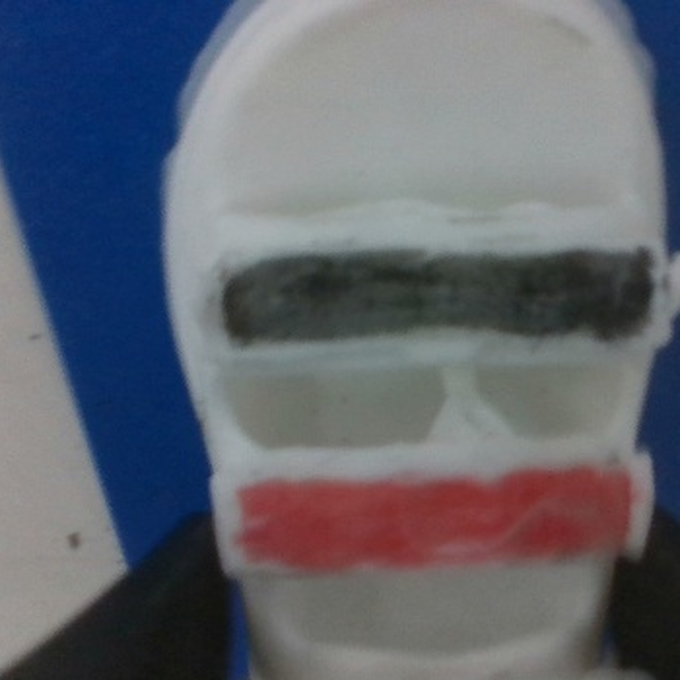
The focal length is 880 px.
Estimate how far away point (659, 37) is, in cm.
11.4
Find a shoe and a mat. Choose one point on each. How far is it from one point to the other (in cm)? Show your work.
Shoe: pixel (432, 370), depth ≈ 9.7 cm
Mat: pixel (63, 232), depth ≈ 11.8 cm
Difference in the image plane ≈ 5.1 cm
Depth difference = 11.8 − 9.7 = 2.1 cm
Straight-line distance = √(difference in the image plane² + depth difference²) = √(5.1² + 2.1²) = 5.5 cm
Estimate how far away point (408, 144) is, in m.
0.10
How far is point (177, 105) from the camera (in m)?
0.11
